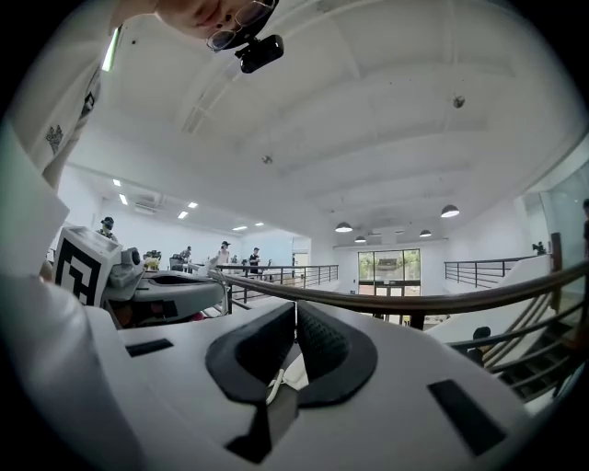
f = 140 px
Of point [240, 115] and point [232, 155], the one with the larger depth is point [232, 155].
Between point [379, 186] and point [234, 132], the greater distance from the camera belongs to point [379, 186].
The scene depth at point [237, 171] is 3.12 m.
Point [346, 210] lies at roughly 5.50 m from the camera.
In camera coordinates, point [217, 146] has a depth of 2.55 m.
The distance separating point [379, 186] and point [234, 132] is roughly 4.29 m.
